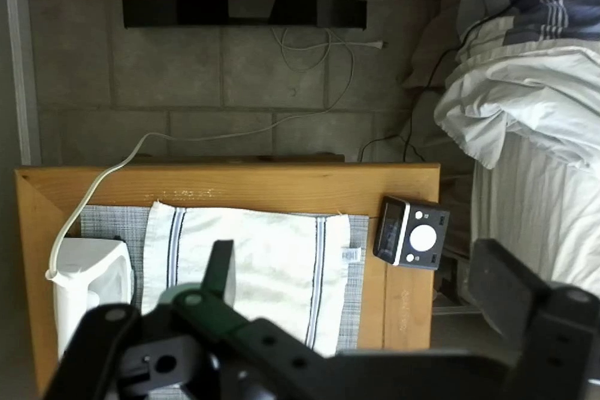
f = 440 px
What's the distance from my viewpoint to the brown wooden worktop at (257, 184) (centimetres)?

67.4 centimetres

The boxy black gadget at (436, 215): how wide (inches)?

4.0 inches

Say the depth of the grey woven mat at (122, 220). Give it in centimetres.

66.8 centimetres

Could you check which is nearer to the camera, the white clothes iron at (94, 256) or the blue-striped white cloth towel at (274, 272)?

the white clothes iron

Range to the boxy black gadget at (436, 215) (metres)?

0.643 metres

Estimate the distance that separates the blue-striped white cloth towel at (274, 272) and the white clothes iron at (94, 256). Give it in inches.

10.5 inches

